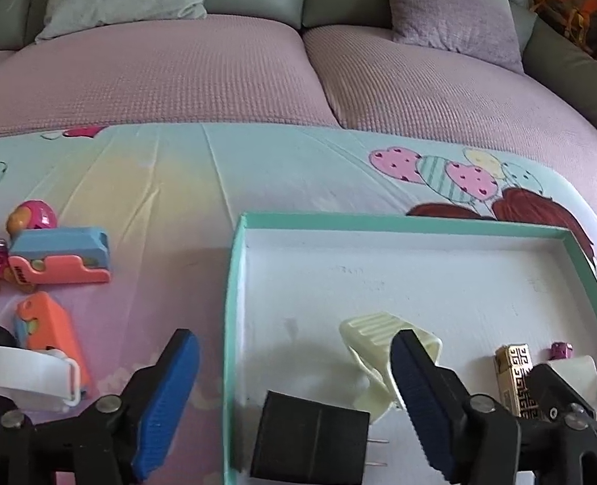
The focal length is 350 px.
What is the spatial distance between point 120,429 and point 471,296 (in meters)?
0.23

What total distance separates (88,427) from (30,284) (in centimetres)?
18.0

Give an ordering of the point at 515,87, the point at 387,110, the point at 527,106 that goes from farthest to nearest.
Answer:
the point at 515,87
the point at 527,106
the point at 387,110

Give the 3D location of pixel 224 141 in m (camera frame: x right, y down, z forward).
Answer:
(-0.071, -0.097, 0.320)

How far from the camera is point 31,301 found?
0.17 m

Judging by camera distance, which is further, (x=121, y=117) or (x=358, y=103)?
(x=358, y=103)

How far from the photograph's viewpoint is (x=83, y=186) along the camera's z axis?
0.26 metres

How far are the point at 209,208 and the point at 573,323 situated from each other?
1.033 ft

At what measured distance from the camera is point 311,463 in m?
0.13

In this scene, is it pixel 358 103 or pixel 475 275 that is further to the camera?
pixel 358 103

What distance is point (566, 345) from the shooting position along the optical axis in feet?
0.64

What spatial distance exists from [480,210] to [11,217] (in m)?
0.38

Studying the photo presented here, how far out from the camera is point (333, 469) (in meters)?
0.13

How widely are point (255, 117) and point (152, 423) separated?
368 millimetres

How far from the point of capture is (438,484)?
147mm

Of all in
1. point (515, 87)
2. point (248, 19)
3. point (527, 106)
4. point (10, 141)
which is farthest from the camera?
point (248, 19)

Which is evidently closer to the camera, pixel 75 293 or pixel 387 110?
pixel 75 293

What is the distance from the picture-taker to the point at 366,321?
17.5cm

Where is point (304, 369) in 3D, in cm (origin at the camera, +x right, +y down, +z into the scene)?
(0.4, 7.1, 18.6)

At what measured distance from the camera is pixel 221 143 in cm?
31.6

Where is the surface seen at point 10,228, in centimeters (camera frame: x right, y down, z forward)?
(-19.1, -1.0, 17.4)

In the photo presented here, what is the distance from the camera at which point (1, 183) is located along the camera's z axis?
245mm

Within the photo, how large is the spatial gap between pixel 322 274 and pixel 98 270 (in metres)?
0.15
